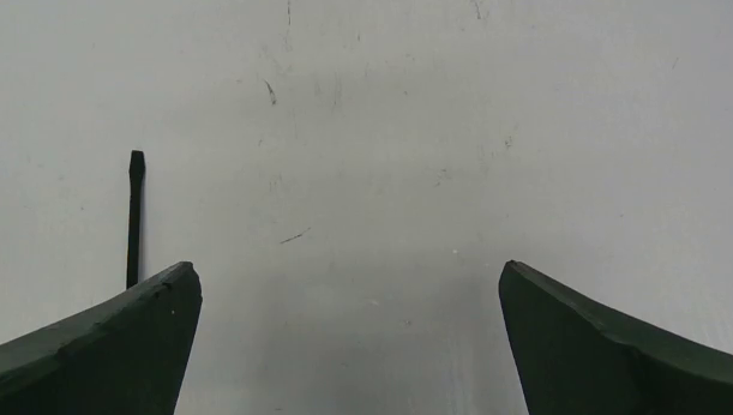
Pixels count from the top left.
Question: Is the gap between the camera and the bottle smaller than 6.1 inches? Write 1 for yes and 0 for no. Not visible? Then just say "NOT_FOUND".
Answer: NOT_FOUND

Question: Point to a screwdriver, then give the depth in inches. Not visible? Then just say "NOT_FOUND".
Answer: column 134, row 220, 8.6 inches

